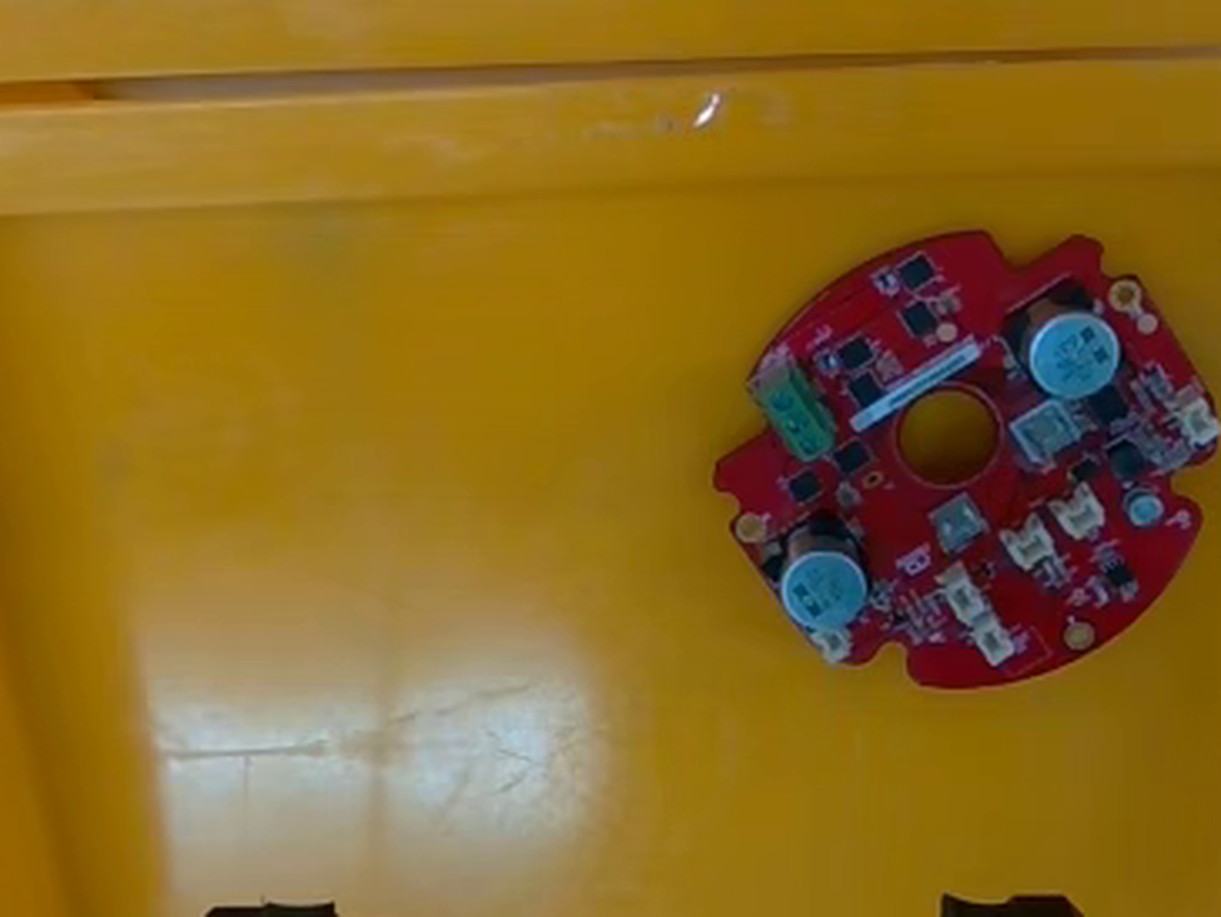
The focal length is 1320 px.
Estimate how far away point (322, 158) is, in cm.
17.6
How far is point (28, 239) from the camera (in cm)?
24.4
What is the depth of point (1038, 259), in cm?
24.5
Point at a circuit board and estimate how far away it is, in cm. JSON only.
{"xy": [1075, 507], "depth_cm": 25.5}
